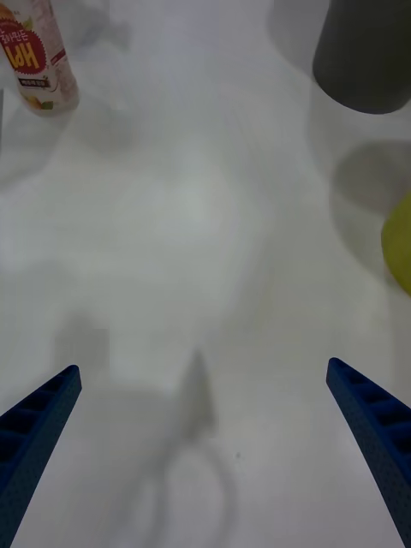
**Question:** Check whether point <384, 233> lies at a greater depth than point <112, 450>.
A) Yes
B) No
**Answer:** A

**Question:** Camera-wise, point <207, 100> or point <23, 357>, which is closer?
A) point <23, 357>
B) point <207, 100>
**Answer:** A

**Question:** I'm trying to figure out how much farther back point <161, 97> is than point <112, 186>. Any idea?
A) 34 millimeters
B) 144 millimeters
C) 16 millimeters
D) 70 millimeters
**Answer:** D

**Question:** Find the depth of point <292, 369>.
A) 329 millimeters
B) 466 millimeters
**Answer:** A

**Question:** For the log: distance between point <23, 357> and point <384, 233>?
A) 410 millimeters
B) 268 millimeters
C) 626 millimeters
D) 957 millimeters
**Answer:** A

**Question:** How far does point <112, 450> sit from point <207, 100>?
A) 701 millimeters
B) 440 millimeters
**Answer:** B

